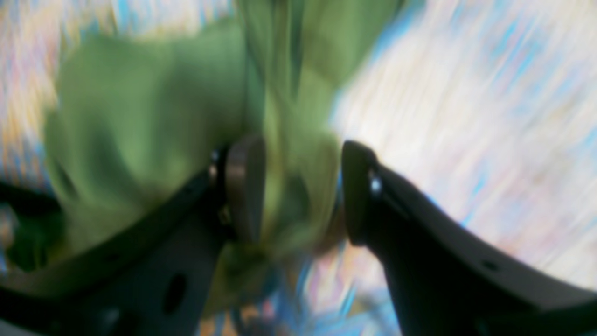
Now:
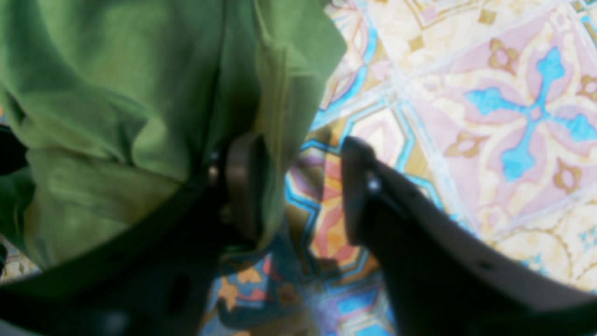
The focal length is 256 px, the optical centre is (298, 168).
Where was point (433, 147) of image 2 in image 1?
hidden
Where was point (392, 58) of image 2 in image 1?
hidden
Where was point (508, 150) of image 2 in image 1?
hidden
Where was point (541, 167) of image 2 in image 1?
hidden
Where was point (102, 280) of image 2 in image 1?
on the gripper
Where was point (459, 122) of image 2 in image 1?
hidden
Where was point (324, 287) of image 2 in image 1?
out of view
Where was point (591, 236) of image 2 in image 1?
hidden
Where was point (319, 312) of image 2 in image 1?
out of view
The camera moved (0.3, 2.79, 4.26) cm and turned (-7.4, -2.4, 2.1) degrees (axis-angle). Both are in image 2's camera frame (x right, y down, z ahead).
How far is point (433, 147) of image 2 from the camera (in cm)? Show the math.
Same point in image 1: hidden, so can't triangulate
Estimated depth ≈ 12.4 cm
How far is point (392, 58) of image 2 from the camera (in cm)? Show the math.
Same point in image 1: hidden, so can't triangulate
Estimated depth ≈ 13.3 cm
